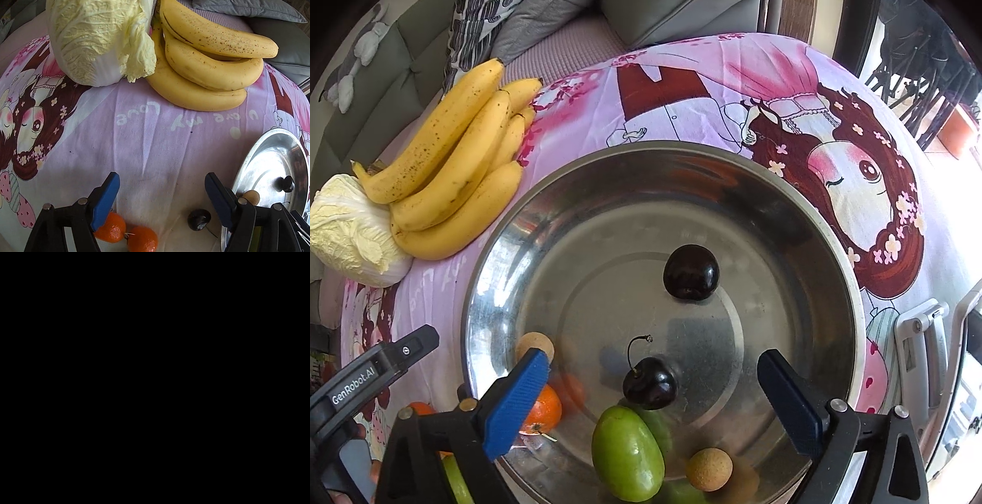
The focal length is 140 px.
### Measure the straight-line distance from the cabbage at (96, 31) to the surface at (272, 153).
About 27.5 cm.

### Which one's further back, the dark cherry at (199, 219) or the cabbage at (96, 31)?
The dark cherry.

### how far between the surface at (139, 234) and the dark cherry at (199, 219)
About 6.6 cm.

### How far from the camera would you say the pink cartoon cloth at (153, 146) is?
About 15.3 cm.

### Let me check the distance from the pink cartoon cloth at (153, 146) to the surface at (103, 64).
About 10.3 cm.

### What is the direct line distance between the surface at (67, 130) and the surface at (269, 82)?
About 39.7 cm.

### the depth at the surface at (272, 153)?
About 15.5 cm.

